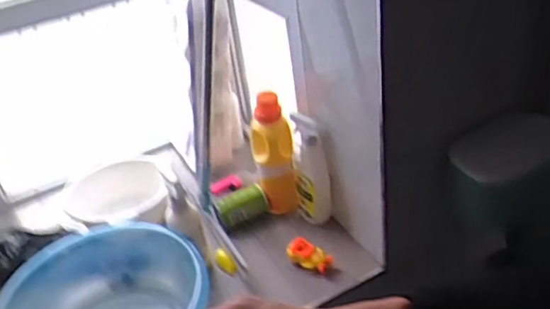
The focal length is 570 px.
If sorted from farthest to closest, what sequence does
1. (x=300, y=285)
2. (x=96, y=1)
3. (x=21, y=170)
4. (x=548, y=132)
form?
(x=21, y=170) → (x=96, y=1) → (x=300, y=285) → (x=548, y=132)

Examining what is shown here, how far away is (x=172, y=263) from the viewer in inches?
45.10

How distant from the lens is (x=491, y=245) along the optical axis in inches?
44.99

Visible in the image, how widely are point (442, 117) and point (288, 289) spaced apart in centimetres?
50.2

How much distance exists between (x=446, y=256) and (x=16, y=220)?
3.386ft

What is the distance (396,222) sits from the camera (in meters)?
1.130

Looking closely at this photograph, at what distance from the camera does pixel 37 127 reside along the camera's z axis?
1.454 meters

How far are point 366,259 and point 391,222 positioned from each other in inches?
3.54

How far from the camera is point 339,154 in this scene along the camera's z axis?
117.2 cm

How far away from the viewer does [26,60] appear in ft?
4.406

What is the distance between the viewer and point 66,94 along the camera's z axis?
1.446 m

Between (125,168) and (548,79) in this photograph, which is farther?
(125,168)

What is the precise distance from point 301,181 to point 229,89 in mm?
351

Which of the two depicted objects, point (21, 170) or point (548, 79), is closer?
point (548, 79)

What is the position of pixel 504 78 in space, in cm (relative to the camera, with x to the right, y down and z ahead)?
(48.1, -15.9, 118.6)

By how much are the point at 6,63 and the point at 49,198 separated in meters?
0.362

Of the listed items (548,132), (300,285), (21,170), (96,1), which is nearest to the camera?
(548,132)

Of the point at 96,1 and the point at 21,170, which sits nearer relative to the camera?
the point at 96,1

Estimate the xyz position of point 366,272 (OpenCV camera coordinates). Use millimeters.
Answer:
(180, 234, 1124)

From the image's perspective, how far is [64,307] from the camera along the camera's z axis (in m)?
1.120

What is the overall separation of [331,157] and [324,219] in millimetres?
148

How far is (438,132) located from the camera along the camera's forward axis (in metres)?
1.262

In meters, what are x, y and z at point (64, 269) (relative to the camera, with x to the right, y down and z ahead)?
(-0.433, 0.237, 1.168)
